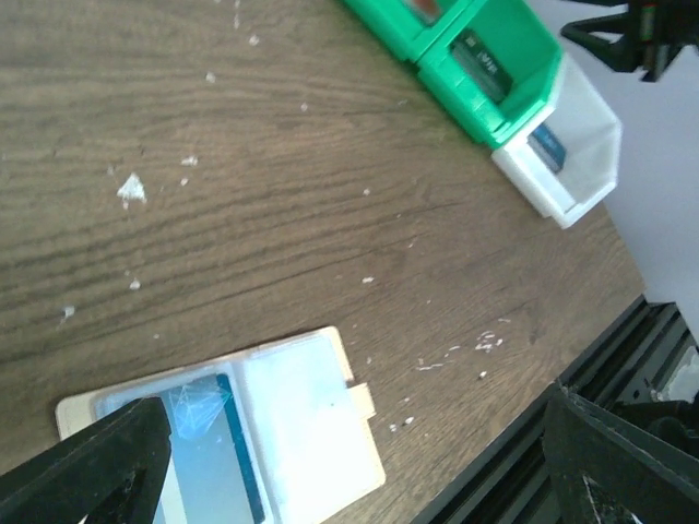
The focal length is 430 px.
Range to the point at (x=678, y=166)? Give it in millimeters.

590

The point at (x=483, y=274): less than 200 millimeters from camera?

nope

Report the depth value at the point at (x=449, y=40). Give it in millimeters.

406

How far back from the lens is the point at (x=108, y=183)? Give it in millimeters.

241

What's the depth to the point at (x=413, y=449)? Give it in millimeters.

294

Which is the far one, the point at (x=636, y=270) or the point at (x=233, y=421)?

point at (x=636, y=270)

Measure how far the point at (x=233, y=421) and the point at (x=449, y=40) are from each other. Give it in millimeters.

381

